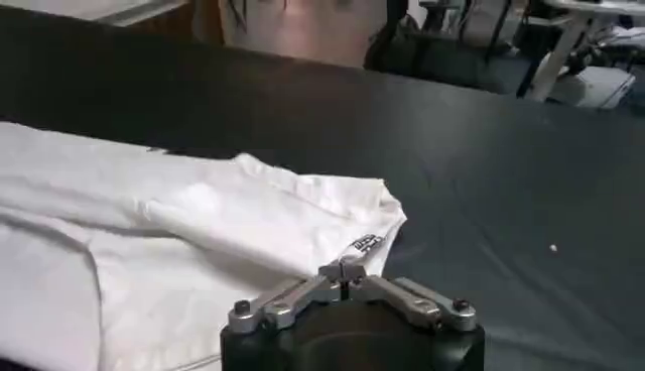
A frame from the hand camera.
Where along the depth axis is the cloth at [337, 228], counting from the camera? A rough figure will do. ~0.28 meters.
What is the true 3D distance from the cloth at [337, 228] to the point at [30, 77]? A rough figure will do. ~0.56 meters.
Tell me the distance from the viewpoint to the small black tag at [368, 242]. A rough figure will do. ~0.27 meters.
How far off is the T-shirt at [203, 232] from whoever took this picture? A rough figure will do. ~0.26 meters.
